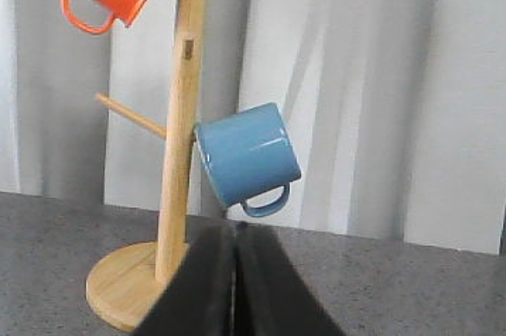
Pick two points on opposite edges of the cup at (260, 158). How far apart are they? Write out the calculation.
Physical size: about 6.8 cm
Opposite edges: (207, 178), (291, 148)
Size in pixels = sqrt((291 - 207)^2 + (178 - 148)^2) = 89 px
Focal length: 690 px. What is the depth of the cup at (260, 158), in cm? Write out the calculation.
Depth = focal length * physical size / size in pixels = 690 * 6.8 / 89 = 52.7 cm
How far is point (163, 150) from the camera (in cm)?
71.6
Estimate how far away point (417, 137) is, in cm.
68.3
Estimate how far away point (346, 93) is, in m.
0.678
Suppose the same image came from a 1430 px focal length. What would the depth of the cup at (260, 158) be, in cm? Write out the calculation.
Depth = focal length * physical size / size in pixels = 1430 * 6.8 / 89 = 109.3 cm
